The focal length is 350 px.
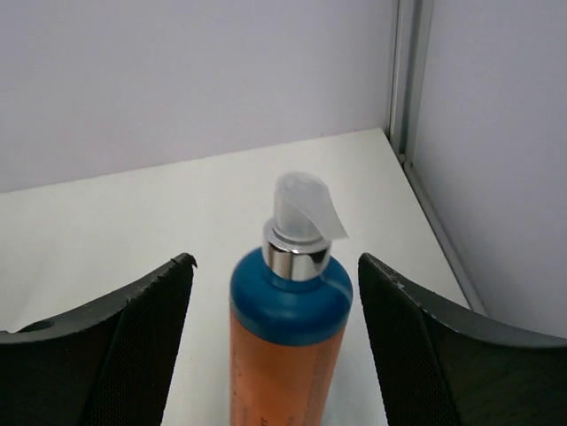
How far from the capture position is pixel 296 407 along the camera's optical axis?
16.3 centimetres

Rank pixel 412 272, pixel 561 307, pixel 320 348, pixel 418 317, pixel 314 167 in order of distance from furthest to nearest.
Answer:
pixel 314 167
pixel 412 272
pixel 561 307
pixel 320 348
pixel 418 317

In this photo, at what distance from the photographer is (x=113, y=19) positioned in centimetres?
34.3

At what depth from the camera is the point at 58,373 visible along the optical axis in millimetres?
61

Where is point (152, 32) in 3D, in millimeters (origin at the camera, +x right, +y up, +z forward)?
(-135, 189, 355)

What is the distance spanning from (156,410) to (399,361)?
7.7 centimetres

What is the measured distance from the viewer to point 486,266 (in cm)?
30.4

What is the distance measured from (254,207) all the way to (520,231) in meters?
0.246

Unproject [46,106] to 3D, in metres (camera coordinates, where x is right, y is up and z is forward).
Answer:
(-0.277, 0.129, 0.401)

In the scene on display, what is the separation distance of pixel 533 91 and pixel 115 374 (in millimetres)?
263

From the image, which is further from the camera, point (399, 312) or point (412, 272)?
point (412, 272)

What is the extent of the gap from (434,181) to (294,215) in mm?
308

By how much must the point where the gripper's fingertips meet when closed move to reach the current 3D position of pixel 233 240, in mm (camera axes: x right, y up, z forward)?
(-47, -5, 206)

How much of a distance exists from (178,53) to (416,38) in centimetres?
25.2

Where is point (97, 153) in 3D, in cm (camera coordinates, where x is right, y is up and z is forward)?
(-24.4, 8.1, 45.0)

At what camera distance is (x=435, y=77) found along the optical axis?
34.8cm

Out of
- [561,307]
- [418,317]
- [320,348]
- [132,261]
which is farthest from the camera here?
[132,261]

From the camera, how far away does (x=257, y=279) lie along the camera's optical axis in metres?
0.149

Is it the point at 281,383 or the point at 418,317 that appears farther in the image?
the point at 281,383

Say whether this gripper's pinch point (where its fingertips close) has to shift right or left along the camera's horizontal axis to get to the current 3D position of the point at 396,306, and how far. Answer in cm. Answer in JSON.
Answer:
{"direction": "right", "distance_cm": 3.8}

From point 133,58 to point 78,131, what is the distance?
0.127 metres

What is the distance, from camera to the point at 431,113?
0.372 meters

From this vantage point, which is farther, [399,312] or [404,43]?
[404,43]

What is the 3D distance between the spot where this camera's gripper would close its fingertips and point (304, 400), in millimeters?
69

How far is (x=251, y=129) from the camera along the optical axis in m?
0.441

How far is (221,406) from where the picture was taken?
0.811ft

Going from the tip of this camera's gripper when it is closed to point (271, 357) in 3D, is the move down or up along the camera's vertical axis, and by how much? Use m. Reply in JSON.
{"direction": "down", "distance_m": 0.040}
